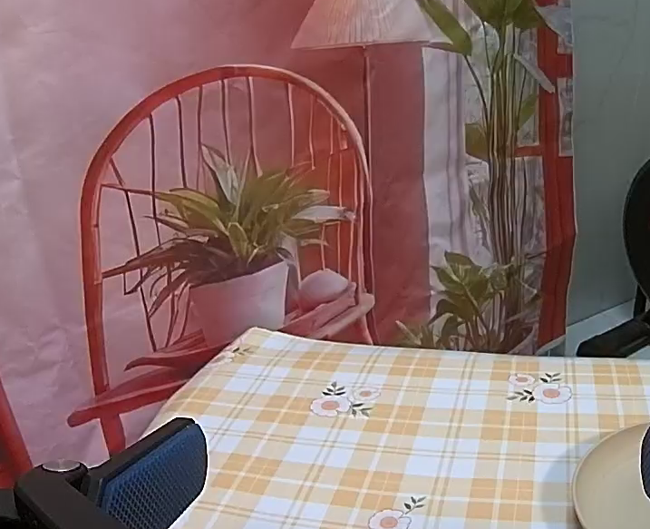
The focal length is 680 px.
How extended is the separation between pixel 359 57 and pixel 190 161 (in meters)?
0.274

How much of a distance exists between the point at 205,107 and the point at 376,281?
38.1 centimetres

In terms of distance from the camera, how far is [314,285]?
0.915 m

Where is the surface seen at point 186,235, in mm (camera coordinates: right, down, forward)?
(-162, -33, 778)

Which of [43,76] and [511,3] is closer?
[43,76]

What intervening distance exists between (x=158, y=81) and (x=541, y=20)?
27.49 inches

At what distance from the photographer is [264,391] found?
0.683 meters

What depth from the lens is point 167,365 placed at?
2.632 feet

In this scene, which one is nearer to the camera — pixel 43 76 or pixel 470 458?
pixel 470 458

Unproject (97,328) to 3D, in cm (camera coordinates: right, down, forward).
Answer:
(-25.9, 7.2, 73.6)

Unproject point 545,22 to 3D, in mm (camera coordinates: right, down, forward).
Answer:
(375, -426, 1084)

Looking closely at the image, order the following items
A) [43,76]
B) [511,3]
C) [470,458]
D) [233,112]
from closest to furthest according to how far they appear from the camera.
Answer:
[470,458]
[43,76]
[233,112]
[511,3]

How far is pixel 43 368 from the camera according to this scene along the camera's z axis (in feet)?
2.298

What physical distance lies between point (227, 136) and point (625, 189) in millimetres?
1341

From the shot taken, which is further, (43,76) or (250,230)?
(250,230)

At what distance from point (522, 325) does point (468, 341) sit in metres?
0.143

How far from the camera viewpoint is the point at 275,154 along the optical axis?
827mm

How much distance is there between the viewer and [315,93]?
84.3cm

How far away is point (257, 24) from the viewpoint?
0.764 metres

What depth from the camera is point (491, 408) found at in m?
0.609

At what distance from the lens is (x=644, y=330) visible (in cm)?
161.8

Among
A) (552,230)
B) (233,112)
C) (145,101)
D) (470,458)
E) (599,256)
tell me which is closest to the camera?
(470,458)

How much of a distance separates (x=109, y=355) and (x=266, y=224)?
0.829ft
